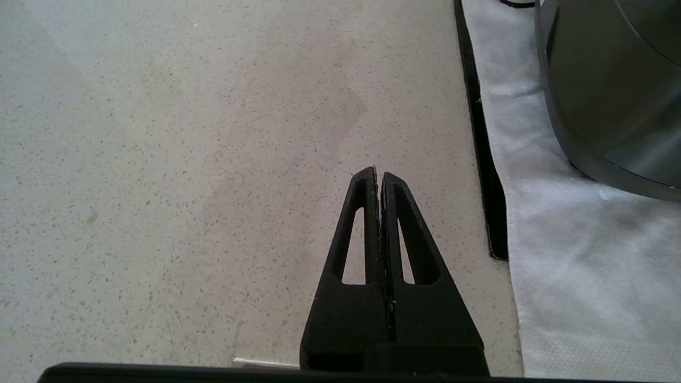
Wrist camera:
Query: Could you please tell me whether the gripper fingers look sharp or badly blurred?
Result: Fairly sharp
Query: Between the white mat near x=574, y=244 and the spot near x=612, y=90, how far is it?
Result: 134 mm.
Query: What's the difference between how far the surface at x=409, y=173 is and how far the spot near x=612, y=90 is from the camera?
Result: 85 mm.
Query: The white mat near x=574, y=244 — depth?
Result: 312 mm.
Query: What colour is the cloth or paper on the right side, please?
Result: White
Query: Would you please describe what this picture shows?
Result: A closed black gripper is seen over a pale speckled surface, with a shiny grey rounded object resting on a white cloth or paper sheet at the right.
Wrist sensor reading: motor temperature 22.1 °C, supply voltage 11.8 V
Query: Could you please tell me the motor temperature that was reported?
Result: 22.1 °C
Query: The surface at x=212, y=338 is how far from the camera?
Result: 287 mm.
